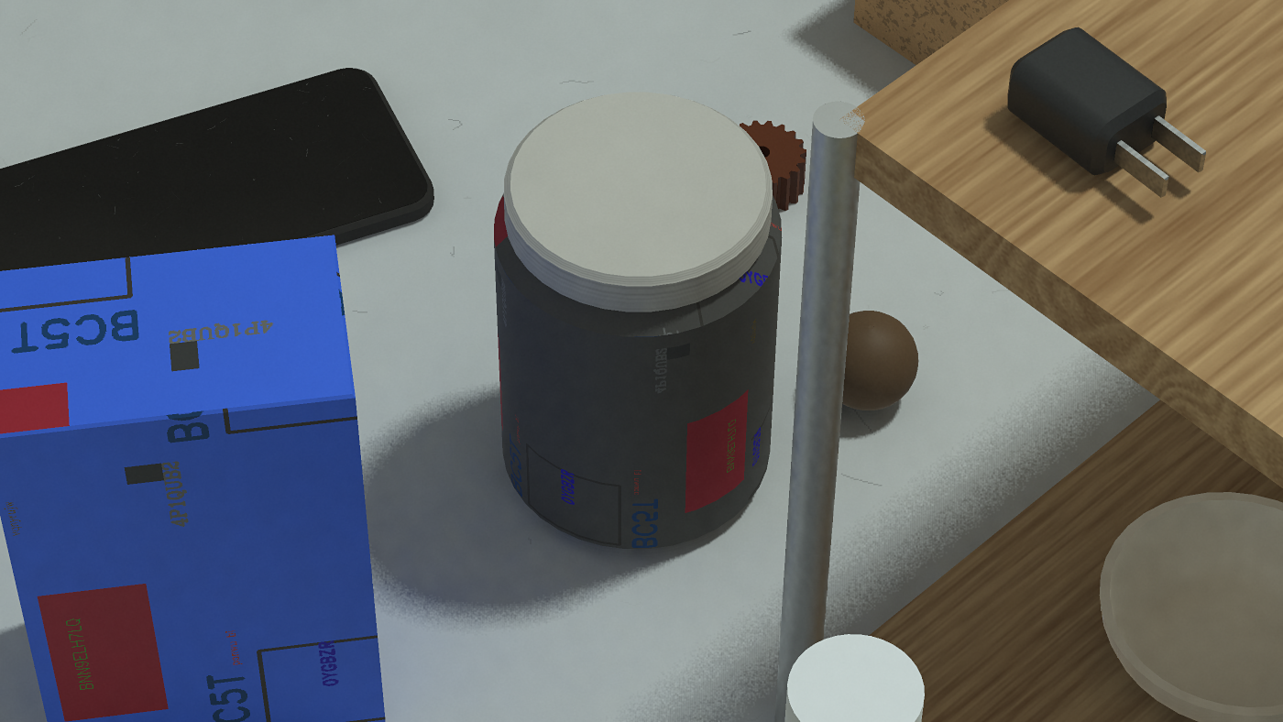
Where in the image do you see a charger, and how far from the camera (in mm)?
(1096, 108), 781 mm

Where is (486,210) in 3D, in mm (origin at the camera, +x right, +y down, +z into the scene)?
(-53, -52, 1135)

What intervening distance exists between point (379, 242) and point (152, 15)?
142 mm

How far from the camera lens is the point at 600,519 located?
1.023 metres

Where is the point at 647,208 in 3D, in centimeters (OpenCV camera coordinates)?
(0.2, -4.4, 96.2)

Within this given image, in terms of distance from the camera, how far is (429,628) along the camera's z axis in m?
1.019

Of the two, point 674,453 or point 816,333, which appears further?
point 674,453

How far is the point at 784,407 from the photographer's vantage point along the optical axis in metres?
1.078

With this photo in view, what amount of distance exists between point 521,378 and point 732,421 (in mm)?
65

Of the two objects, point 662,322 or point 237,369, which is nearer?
point 237,369

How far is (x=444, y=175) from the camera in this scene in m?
1.145

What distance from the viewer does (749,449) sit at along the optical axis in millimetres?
1023

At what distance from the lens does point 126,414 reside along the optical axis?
34.25 inches

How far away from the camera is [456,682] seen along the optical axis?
1.006 metres

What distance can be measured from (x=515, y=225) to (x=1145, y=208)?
0.769ft

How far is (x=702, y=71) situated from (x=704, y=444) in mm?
220

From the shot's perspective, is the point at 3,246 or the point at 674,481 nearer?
the point at 674,481

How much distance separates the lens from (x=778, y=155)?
1.130 m
